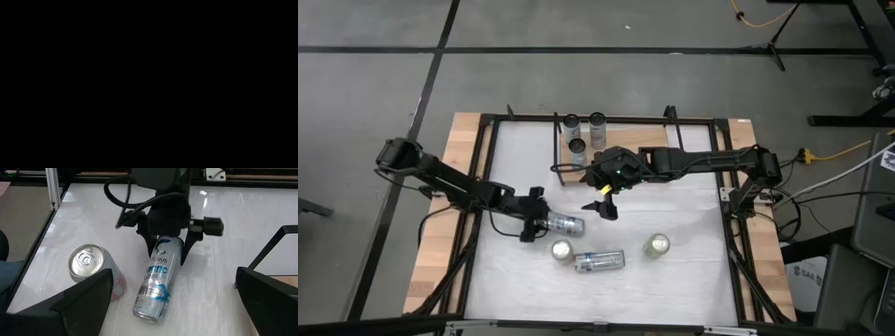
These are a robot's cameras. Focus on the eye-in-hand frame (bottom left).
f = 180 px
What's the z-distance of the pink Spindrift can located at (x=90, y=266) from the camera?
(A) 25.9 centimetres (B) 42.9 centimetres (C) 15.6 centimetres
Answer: A
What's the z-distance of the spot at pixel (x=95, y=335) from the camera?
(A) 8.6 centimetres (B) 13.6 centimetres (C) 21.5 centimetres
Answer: A
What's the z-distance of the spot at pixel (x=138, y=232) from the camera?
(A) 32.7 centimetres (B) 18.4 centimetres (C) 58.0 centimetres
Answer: A
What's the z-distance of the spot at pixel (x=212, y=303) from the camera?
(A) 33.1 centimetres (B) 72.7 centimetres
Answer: A
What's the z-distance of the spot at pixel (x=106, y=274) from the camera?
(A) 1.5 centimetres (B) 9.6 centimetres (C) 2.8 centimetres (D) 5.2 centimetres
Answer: B
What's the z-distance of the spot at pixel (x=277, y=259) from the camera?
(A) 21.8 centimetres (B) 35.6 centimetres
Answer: B
